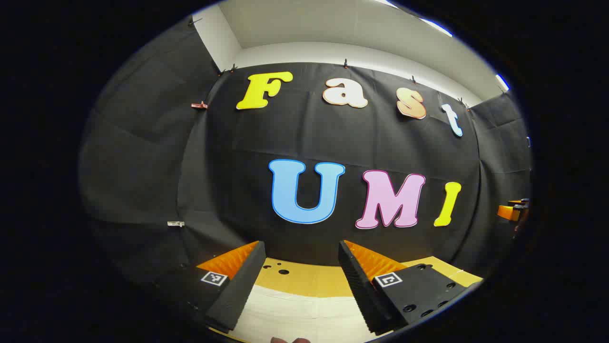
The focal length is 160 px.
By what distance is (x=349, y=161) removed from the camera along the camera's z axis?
641 millimetres

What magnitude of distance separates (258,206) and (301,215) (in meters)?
0.209

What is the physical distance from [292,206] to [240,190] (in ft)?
0.892

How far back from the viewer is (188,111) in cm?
66.0

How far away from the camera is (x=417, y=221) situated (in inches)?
23.23

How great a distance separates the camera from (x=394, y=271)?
68mm

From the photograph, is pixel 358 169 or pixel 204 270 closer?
pixel 204 270

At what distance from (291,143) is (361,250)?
0.616 meters

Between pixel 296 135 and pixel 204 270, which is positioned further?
pixel 296 135

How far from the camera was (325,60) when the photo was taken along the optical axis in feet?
2.451

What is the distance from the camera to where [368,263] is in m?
0.089

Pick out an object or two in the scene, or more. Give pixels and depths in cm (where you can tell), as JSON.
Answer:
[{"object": "trousers", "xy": [304, 314]}, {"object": "wooden table", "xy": [304, 278], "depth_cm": 56.8}, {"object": "black cloth wall", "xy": [304, 138], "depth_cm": 66.6}]

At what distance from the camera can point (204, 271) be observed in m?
0.064

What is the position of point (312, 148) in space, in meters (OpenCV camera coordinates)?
(0.036, -0.127, 0.660)

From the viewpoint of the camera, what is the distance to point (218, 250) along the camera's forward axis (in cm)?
65.5

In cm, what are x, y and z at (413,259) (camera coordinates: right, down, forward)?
(63.8, 56.4, 57.7)

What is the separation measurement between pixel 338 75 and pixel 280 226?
994 mm
